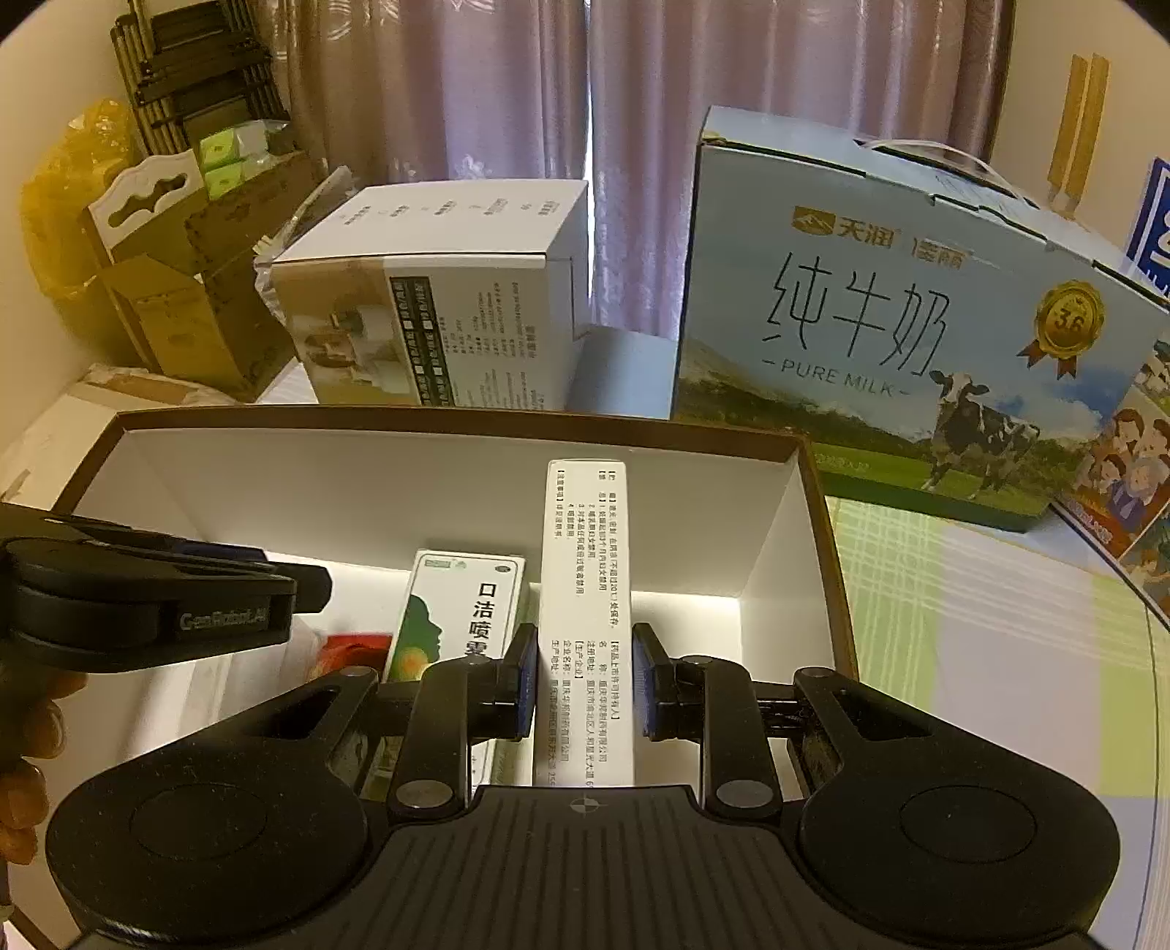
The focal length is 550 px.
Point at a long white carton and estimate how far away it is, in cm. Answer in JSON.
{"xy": [583, 688], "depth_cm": 12.7}
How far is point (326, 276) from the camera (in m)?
0.278
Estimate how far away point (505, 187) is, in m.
0.324
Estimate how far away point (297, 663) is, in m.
0.253
